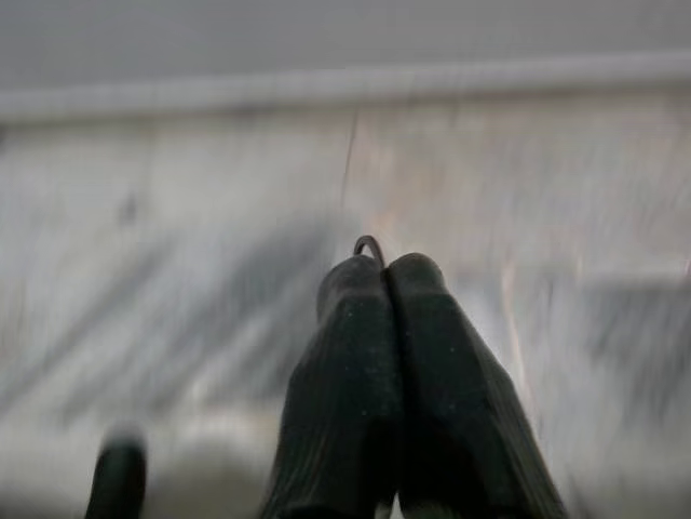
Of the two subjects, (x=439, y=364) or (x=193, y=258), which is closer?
(x=439, y=364)

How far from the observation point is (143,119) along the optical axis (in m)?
0.80

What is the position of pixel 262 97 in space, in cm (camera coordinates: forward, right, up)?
(75.2, -14.1, 26.9)

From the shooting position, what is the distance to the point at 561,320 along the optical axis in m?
0.64

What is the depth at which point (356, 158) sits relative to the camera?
0.74 meters

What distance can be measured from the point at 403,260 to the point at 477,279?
1.961ft

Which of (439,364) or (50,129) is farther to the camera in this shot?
(50,129)

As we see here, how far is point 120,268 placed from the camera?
72.3cm

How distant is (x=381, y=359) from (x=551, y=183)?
29.28 inches

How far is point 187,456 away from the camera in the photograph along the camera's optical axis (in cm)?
62.2

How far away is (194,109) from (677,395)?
2.865 ft

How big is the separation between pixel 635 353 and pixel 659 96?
501mm

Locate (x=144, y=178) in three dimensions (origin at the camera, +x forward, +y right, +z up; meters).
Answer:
(0.793, -0.366, 0.137)

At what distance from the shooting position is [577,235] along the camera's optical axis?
0.67 m

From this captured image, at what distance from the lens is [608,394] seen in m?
0.60

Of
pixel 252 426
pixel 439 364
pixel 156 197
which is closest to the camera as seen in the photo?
pixel 439 364

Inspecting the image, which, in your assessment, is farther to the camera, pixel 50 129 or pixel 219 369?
pixel 50 129

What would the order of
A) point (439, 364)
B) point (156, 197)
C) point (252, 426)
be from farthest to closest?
1. point (156, 197)
2. point (252, 426)
3. point (439, 364)

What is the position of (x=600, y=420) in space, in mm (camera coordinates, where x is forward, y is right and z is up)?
(594, 351, -227)

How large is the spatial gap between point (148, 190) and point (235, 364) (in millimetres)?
362

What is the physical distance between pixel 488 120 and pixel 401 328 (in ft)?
2.52

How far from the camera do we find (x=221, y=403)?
0.64 metres

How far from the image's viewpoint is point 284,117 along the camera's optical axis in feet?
2.58
